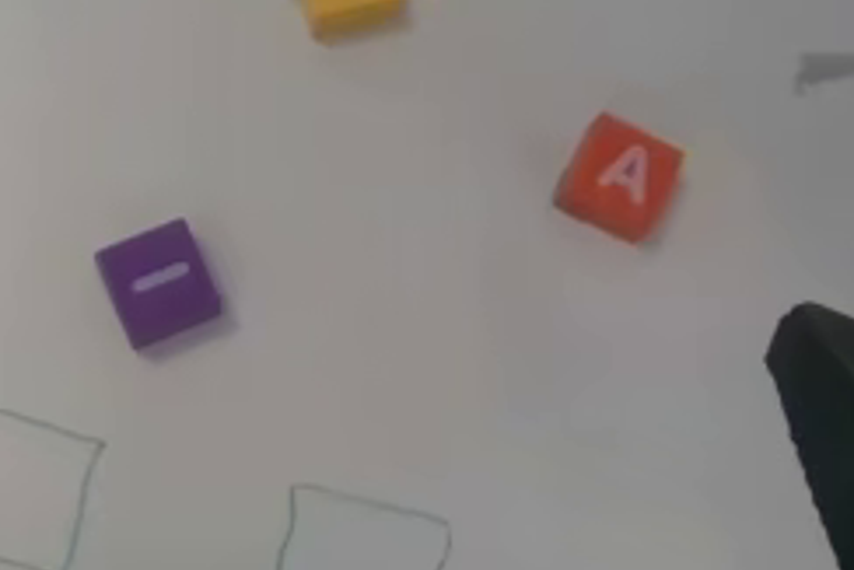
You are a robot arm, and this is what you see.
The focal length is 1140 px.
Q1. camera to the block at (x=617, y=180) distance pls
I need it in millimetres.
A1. Approximately 355 mm.

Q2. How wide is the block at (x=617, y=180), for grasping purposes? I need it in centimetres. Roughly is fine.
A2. Approximately 3 cm.

